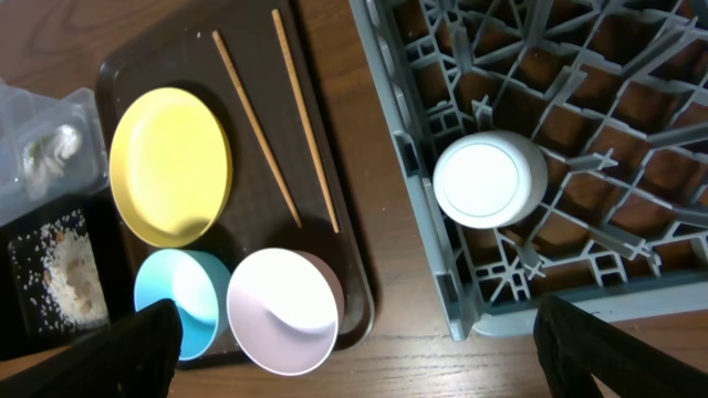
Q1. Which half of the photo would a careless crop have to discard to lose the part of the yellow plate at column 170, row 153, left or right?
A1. left

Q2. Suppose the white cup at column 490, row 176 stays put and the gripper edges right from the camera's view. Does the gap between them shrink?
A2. yes

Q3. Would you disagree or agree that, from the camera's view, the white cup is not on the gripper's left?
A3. agree

